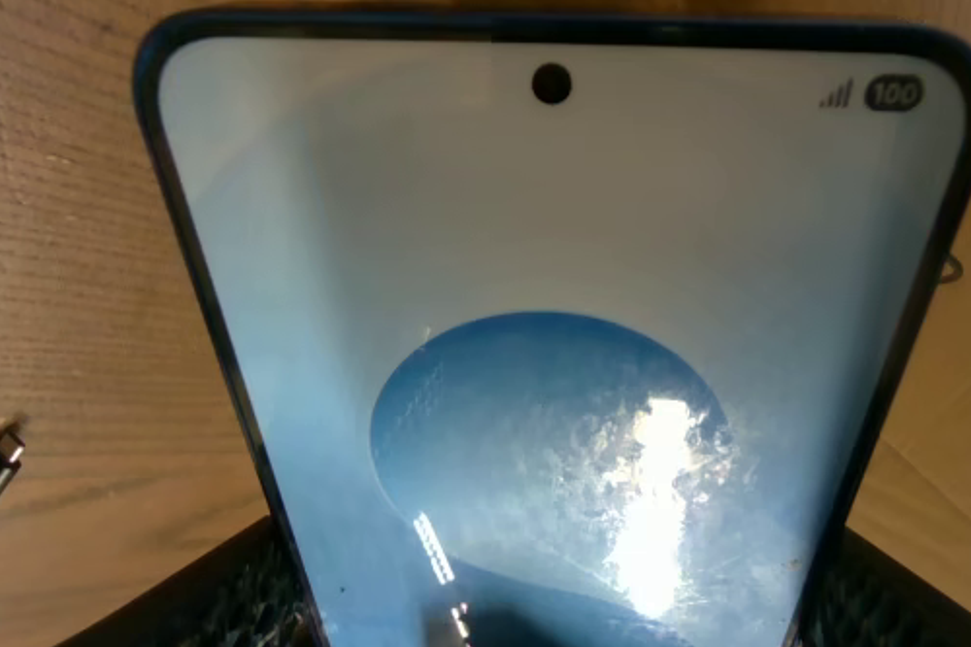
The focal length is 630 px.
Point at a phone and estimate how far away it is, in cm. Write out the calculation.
Pixel: (564, 234)
Edge pixels: (216, 344), (911, 344)
Apparent size = 911 - 216 = 695 px
True size ≈ 7.9 cm
Depth = focal length * true size / apparent size = 630 * 7.9 / 695 = 7.2 cm
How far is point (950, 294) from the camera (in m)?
0.717
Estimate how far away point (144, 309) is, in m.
0.195
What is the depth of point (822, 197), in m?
0.063
